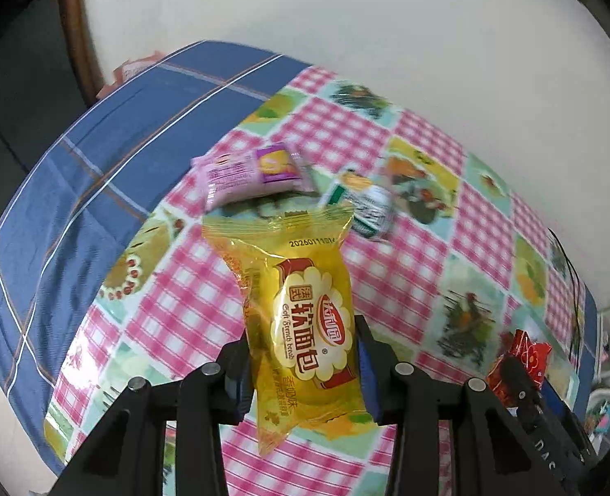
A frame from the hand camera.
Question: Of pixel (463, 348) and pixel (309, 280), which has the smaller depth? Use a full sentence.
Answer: Out of pixel (463, 348) and pixel (309, 280), closest to the camera is pixel (309, 280).

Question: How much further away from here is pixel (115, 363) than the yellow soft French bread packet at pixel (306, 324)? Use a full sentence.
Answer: Relative to the yellow soft French bread packet at pixel (306, 324), pixel (115, 363) is further back by 2.8 inches.

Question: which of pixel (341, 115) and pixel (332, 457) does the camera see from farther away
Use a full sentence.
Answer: Out of pixel (341, 115) and pixel (332, 457), the one further from the camera is pixel (341, 115).

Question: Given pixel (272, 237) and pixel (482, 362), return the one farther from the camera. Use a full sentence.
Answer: Between pixel (272, 237) and pixel (482, 362), the object deeper in the scene is pixel (482, 362).

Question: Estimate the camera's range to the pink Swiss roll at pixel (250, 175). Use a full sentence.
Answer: The pink Swiss roll at pixel (250, 175) sits 8.4 inches from the camera.

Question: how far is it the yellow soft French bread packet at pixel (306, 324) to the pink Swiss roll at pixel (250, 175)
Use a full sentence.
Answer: The Euclidean distance from the yellow soft French bread packet at pixel (306, 324) to the pink Swiss roll at pixel (250, 175) measures 6.4 inches.

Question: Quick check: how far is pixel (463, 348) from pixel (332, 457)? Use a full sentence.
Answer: A straight line from pixel (463, 348) to pixel (332, 457) would be 7.0 inches long.

